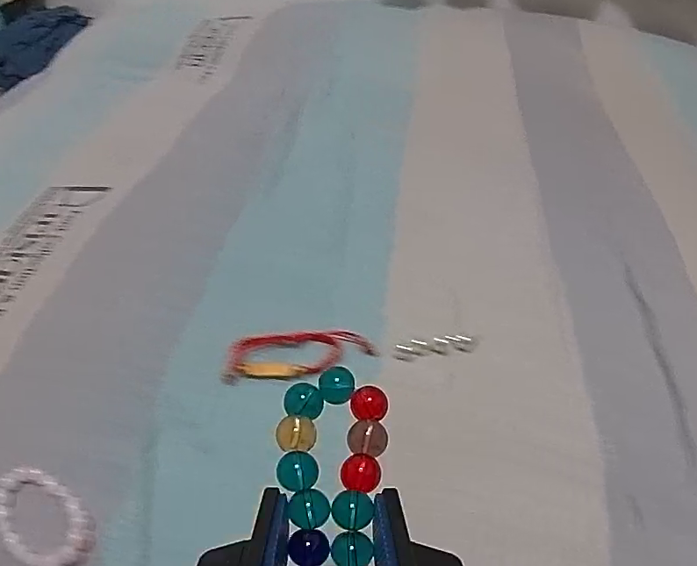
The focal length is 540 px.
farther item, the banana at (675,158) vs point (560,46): Not found.
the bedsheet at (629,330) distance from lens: 15.3 in.
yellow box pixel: Not visible.
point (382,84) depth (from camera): 29.6 in.
